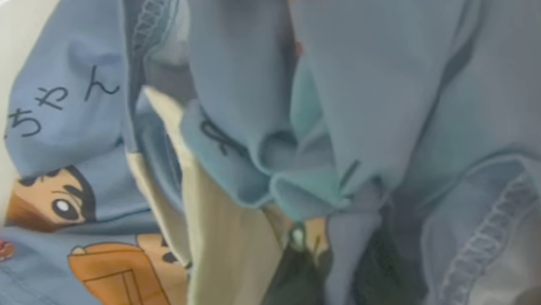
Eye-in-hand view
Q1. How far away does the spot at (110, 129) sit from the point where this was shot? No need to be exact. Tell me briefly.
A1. 16cm or so.

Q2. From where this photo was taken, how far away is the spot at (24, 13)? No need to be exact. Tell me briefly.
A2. Looks like 15cm.

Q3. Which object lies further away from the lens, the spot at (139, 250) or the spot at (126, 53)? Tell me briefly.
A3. The spot at (139, 250) sits farther back.

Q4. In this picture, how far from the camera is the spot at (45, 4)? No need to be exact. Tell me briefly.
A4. That's 15cm.

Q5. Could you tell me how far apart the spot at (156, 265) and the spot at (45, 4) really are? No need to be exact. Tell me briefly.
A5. It's about 9cm.

